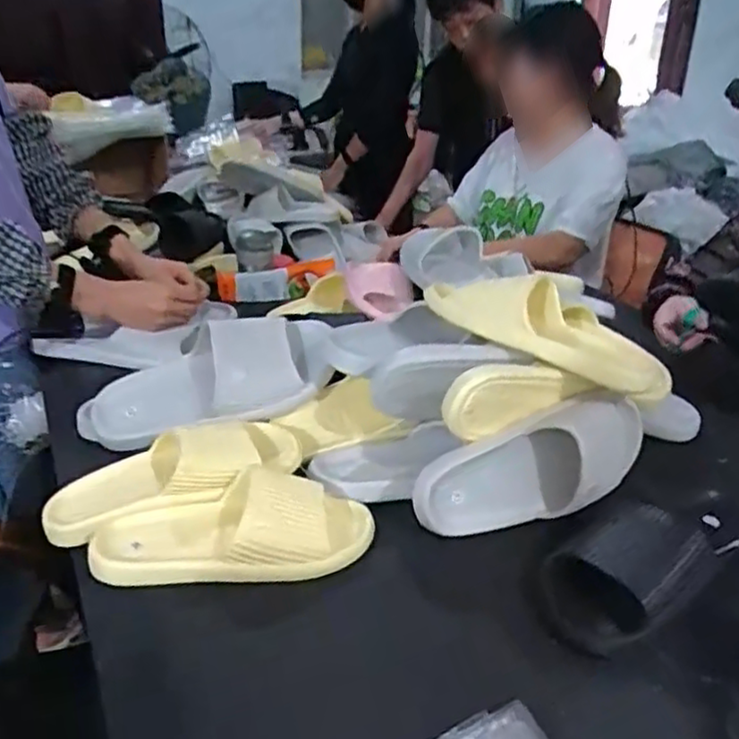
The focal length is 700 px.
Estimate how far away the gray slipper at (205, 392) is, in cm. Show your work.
Edge pixels: (76, 413), (325, 354)
True size across the view ≈ 29.5 cm
Size in the image = sqrt((325 - 76)^2 + (413 - 354)^2) = 256 px
Distance from the camera = focal length * true size / size in the image = 700 * 29.5 / 256 = 80.7 cm
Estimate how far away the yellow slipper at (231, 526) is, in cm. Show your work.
Edge pixels: (91, 537), (374, 528)
True size across the view ≈ 26.2 cm
Size in the image = sqrt((374 - 91)^2 + (537 - 528)^2) = 283 px
Distance from the camera = focal length * true size / size in the image = 700 * 26.2 / 283 = 64.8 cm
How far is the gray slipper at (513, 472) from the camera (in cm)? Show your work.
Edge pixels: (419, 523), (642, 425)
True size across the view ≈ 23.9 cm
Size in the image = sqrt((642 - 419)^2 + (523 - 425)^2) = 244 px
Distance from the camera = focal length * true size / size in the image = 700 * 23.9 / 244 = 68.6 cm
